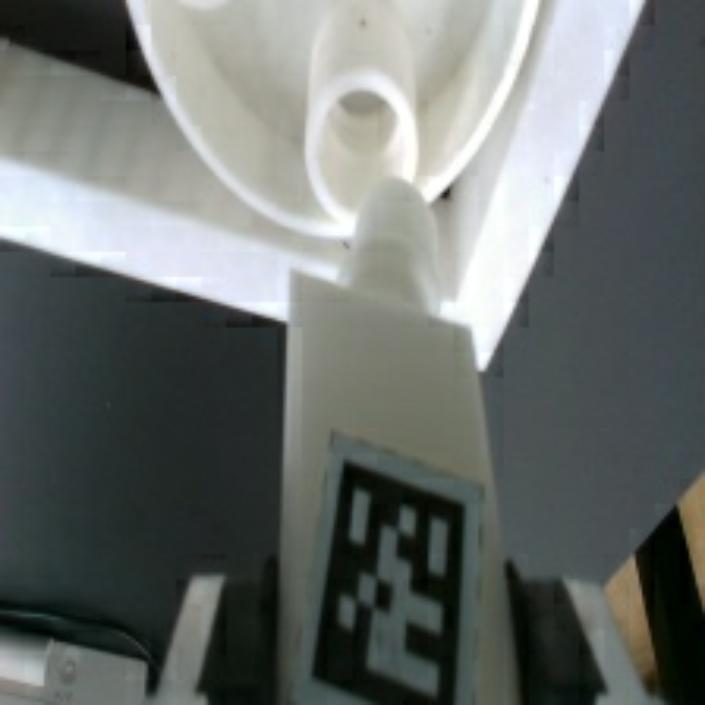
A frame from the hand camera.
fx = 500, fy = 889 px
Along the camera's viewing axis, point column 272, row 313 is 0.171 metres out.
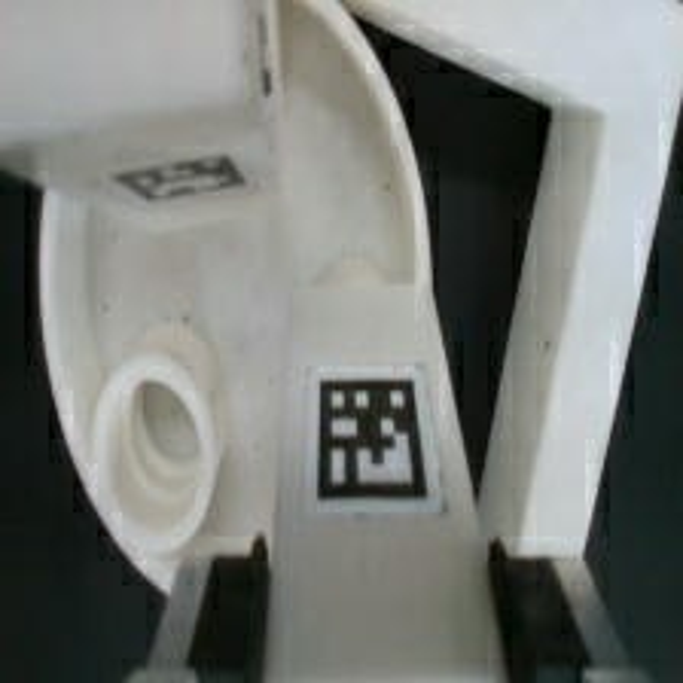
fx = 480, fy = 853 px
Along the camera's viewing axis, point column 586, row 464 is 0.141 metres out.
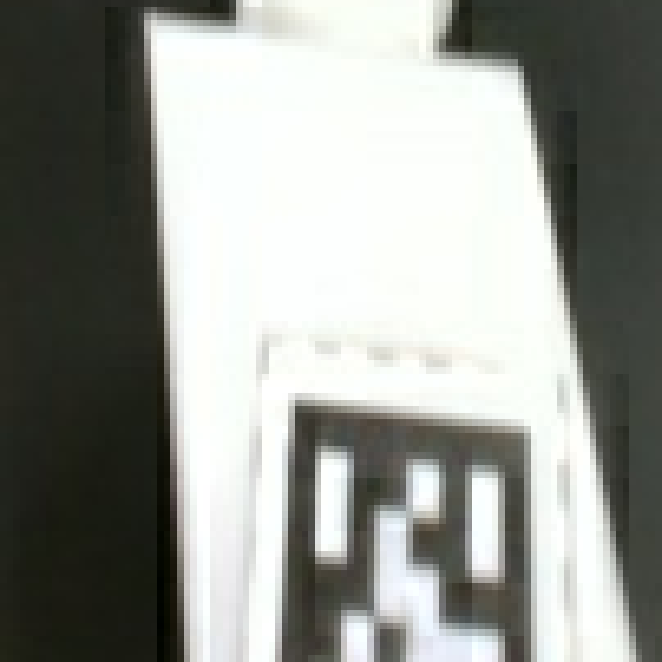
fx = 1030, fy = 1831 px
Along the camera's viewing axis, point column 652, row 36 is 0.138 metres out.
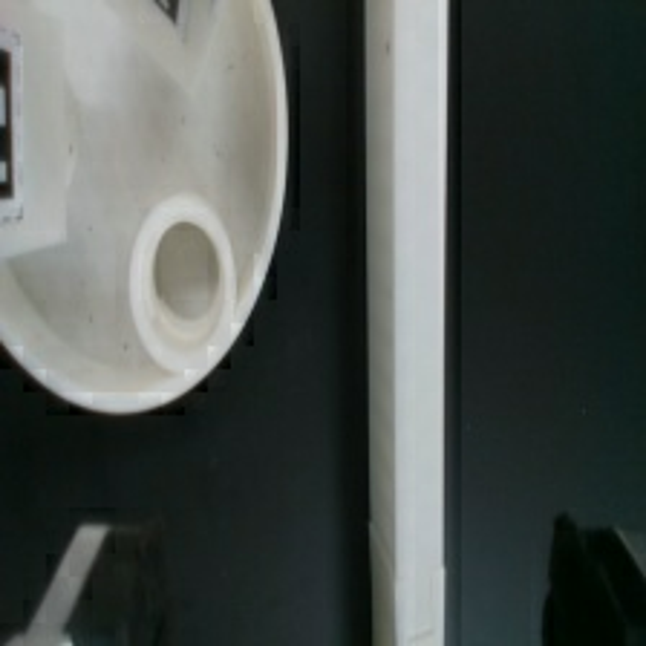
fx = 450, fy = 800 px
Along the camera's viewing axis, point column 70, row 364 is 0.154 metres out.
